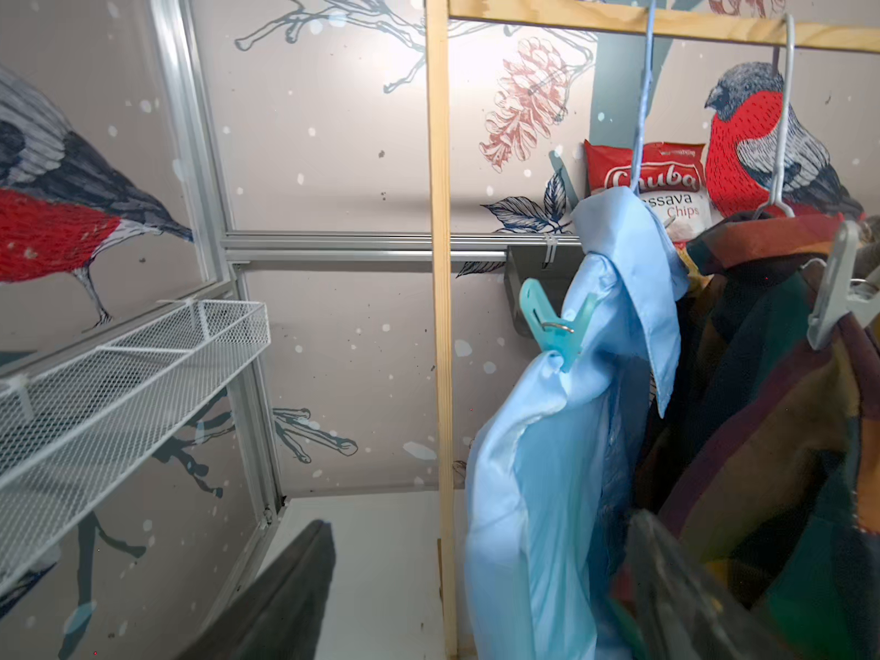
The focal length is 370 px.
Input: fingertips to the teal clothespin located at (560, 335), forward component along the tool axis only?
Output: 3.0 in
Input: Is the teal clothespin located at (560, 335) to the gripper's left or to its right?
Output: right
